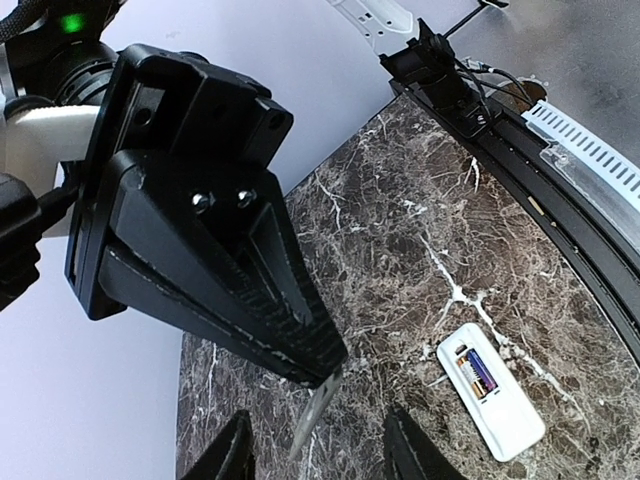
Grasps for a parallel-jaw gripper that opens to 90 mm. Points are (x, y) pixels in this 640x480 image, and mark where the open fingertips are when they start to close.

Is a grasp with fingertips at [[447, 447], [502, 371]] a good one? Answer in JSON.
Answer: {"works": false, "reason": "finger_hits_object"}

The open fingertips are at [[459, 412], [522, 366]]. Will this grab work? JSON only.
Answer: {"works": true}

